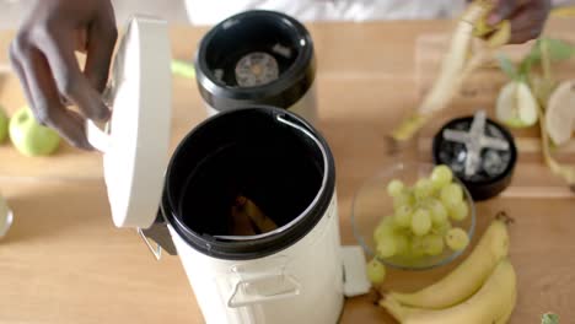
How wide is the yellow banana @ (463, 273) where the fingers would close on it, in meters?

The yellow banana @ (463, 273): about 0.033 meters.

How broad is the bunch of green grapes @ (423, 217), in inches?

I'd estimate 3.8 inches.

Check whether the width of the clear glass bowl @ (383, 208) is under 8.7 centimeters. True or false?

false

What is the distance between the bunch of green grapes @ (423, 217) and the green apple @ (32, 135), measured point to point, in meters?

~0.487 meters

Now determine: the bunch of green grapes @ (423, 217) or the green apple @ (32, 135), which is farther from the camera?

It's the green apple.

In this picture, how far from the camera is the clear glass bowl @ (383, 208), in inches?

That's 46.8 inches.

